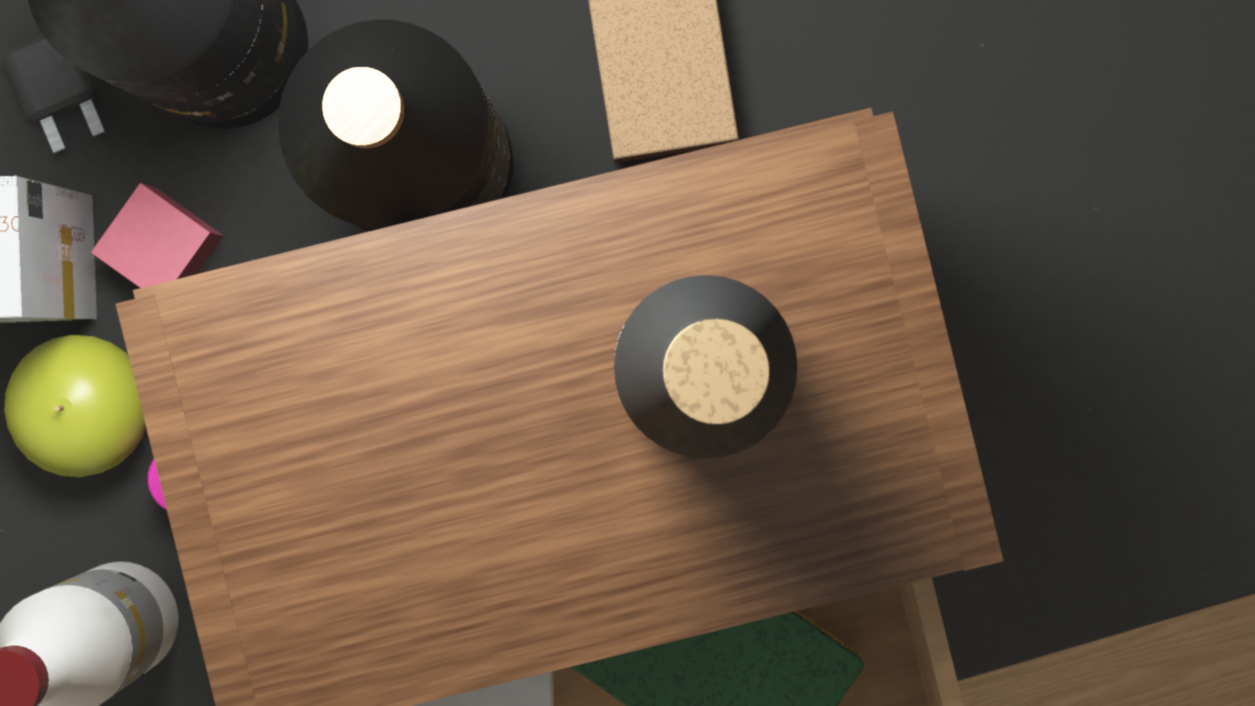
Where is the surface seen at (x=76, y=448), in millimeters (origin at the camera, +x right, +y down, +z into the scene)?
(-272, 47, 1167)

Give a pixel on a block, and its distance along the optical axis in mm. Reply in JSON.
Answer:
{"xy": [156, 239], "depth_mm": 1184}

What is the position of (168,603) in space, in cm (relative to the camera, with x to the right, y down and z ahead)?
(-23.5, 12.8, 121.0)

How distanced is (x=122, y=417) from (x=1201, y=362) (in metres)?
0.552

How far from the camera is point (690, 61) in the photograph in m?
1.195

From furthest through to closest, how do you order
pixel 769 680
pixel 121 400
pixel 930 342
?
pixel 121 400, pixel 769 680, pixel 930 342

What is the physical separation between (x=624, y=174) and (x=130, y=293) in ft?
1.347

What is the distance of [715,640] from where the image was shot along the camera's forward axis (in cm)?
98.0

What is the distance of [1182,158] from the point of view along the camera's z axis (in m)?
1.227

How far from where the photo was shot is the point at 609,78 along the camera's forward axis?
3.921ft

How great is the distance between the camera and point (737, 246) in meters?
0.909

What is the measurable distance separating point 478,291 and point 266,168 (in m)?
0.351

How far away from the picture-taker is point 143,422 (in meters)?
1.189

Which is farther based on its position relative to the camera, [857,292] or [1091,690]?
[1091,690]

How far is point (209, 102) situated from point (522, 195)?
0.850 feet

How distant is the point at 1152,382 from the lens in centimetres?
122.8

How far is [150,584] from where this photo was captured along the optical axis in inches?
47.23

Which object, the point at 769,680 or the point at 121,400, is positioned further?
the point at 121,400
